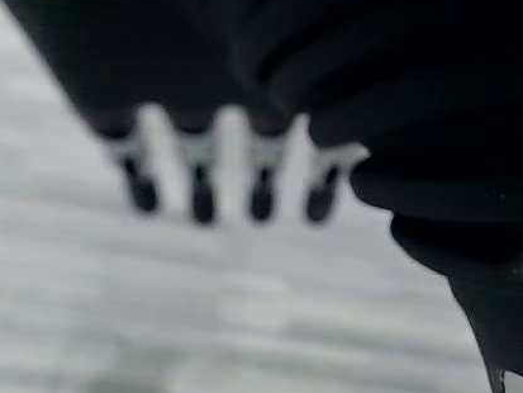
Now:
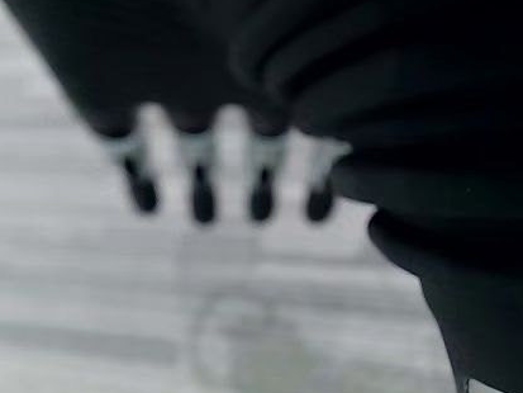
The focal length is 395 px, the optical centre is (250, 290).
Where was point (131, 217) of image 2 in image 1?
[124, 285]
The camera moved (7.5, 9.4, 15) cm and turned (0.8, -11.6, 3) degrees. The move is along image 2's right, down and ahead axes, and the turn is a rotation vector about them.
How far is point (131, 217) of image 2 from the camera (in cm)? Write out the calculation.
Match in image 1: (124, 285)
Lens distortion: small
With the camera's turn undone = (124, 285) rotated by (-0.8, 11.6, -3) degrees = (208, 295)
Disparity in y = 295 - 217 = 78 px
Pixels from centre = 295 - 290 = 5 px
Depth = (focal length * move down - pixels from centre * move ahead) / disparity = (395 * 9.4 - 5 * 15) / 78 = (3713 - 75) / 78 = 3638 / 78 = 46.6 cm
